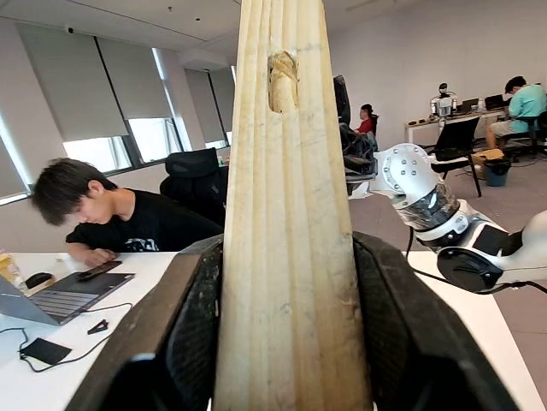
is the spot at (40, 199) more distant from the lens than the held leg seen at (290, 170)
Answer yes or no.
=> Yes
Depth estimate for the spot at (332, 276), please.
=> ~7.2 cm
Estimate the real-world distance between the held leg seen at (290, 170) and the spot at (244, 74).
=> ~4.7 cm
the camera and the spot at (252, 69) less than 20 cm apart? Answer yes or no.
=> Yes
